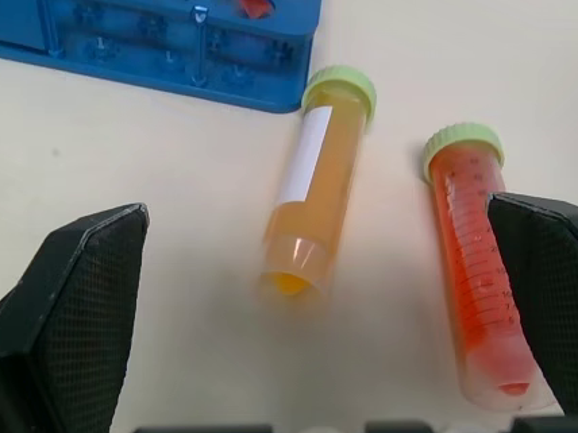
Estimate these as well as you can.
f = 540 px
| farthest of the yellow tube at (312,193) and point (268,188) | Point (268,188). |
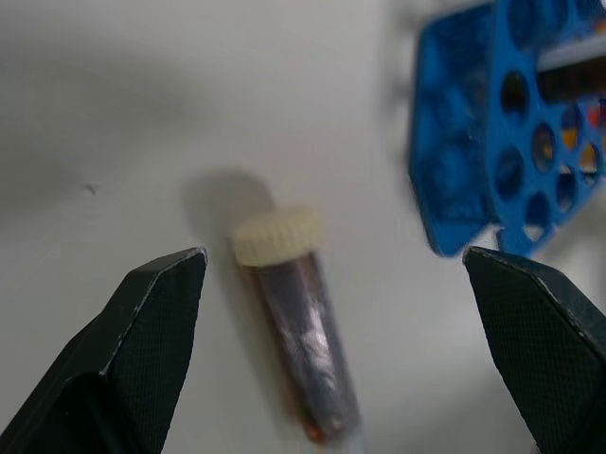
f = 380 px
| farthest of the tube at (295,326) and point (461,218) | Point (461,218). |
